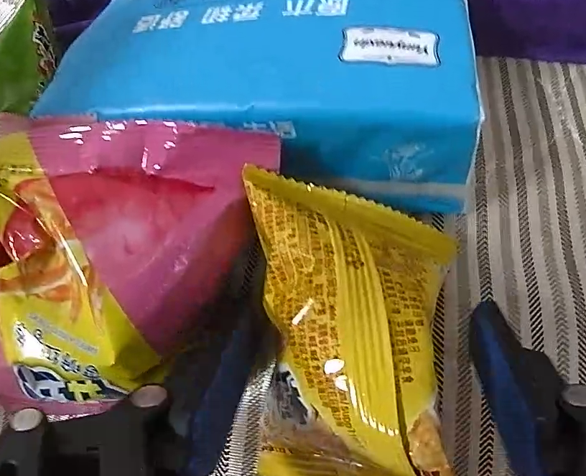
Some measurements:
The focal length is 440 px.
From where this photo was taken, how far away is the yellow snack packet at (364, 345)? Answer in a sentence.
The depth of the yellow snack packet at (364, 345) is 86 millimeters.

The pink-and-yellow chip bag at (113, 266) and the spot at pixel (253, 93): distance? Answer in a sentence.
Going straight from the pink-and-yellow chip bag at (113, 266) to the spot at pixel (253, 93) covers 59 millimeters.

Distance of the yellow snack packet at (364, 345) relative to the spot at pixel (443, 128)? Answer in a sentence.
The actual distance between the spot at pixel (443, 128) and the yellow snack packet at (364, 345) is close to 58 millimeters.

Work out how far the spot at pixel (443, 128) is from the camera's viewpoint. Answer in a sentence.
The distance between the lens and the spot at pixel (443, 128) is 105 millimeters.

